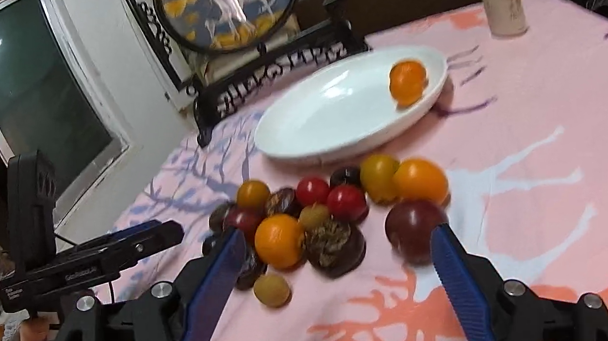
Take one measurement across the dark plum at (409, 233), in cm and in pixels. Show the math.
Real size ≈ 3.6 cm
Edges: (400, 255), (424, 200)
Size in pixels = √((424 - 400)² + (255 - 200)²) = 60 px
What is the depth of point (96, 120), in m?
1.09
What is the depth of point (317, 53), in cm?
59.2
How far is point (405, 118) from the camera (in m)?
0.26
